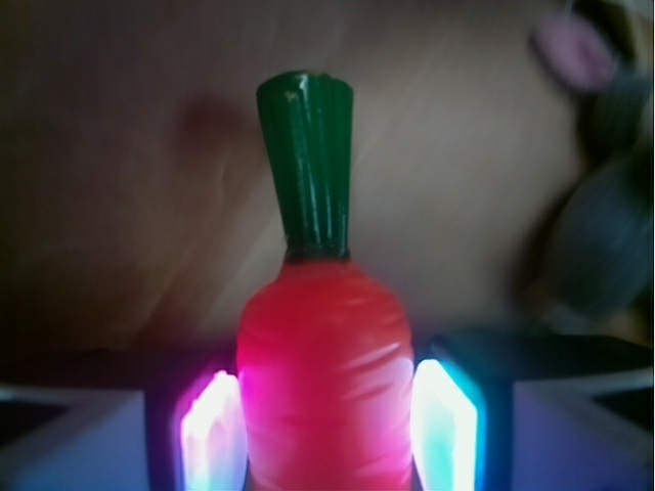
the spot at pixel 375,129 range from camera:
8 cm.
measured depth of the spot at pixel 514,308:
8 cm.
est. distance the spot at pixel 375,129 to the spot at pixel 98,193:
7 cm.
point-to-point distance the spot at pixel 392,269–the spot at pixel 472,297:
2 cm.
direct distance the spot at pixel 144,77–the spot at pixel 514,308:
11 cm.
depth at the spot at pixel 98,193:
8 cm.
